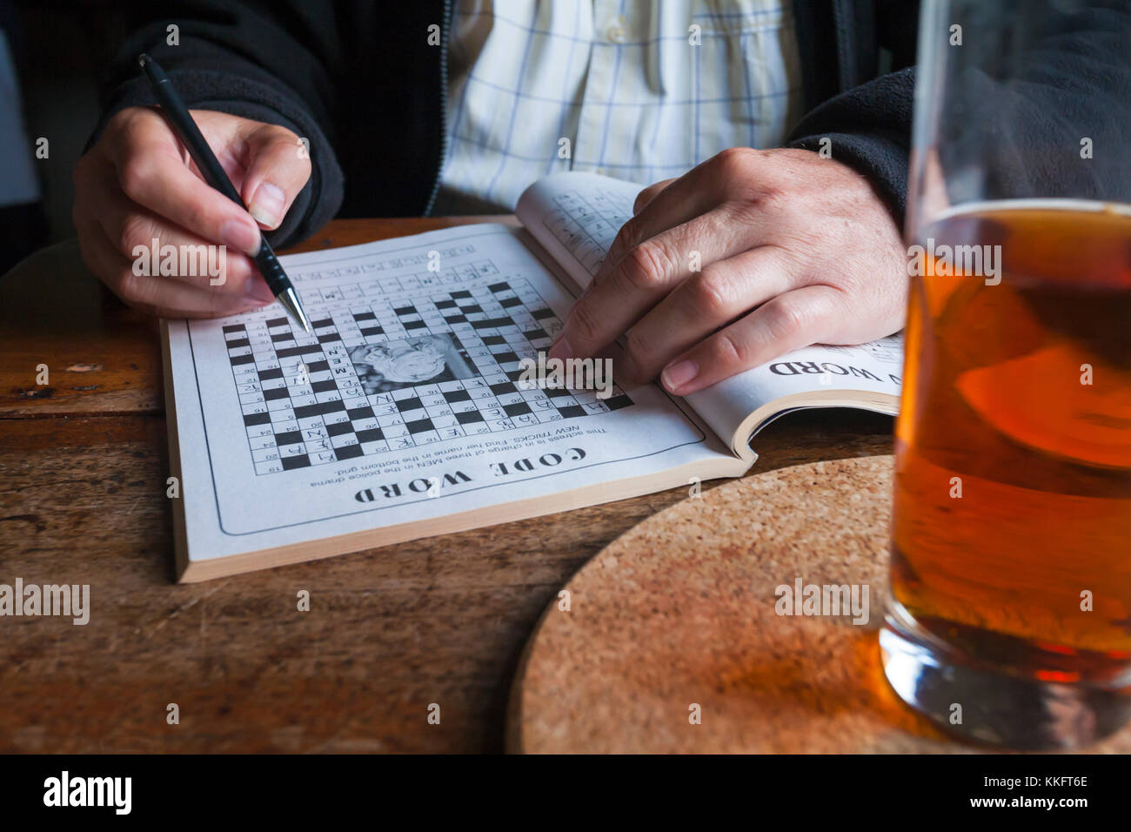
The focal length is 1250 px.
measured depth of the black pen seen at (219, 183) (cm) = 40.7
